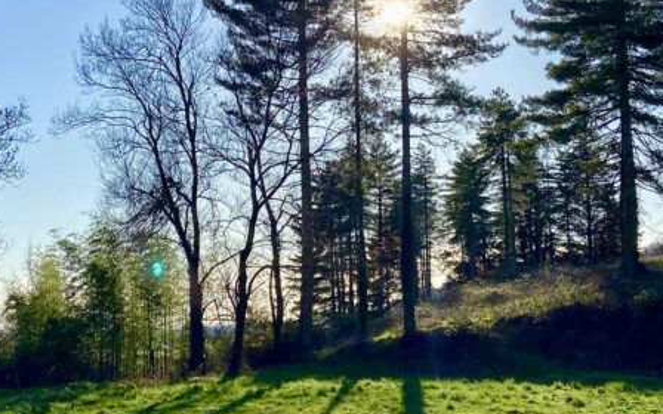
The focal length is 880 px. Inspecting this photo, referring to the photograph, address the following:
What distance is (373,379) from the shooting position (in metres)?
23.0

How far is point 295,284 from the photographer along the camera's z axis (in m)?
54.9

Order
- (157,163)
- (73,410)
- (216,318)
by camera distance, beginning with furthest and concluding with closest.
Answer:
1. (216,318)
2. (157,163)
3. (73,410)

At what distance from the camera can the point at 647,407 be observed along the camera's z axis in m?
17.8

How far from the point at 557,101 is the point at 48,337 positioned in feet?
74.4

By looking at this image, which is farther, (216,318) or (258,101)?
(216,318)

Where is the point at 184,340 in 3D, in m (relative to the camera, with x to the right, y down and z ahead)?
(-8.52, 7.63, 50.18)

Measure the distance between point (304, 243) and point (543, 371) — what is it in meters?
8.40

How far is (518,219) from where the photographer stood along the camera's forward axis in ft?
176

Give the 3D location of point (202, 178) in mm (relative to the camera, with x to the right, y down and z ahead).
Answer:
(-4028, -907, 26769)

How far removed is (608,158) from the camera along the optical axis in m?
30.9

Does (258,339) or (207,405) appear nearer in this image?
(207,405)

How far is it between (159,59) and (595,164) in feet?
50.3

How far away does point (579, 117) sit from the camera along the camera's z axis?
1243 inches

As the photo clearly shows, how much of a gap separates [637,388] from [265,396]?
8.91 meters

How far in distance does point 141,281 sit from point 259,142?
17.0m

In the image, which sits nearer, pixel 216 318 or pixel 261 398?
pixel 261 398

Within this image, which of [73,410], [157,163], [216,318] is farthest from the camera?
[216,318]

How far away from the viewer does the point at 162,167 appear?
26509mm

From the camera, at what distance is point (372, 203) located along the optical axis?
3927cm

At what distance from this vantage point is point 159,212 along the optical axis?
87.3 ft

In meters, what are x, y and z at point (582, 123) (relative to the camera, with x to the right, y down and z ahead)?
(8.74, -2.99, 31.45)

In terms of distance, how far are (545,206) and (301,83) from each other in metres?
28.5
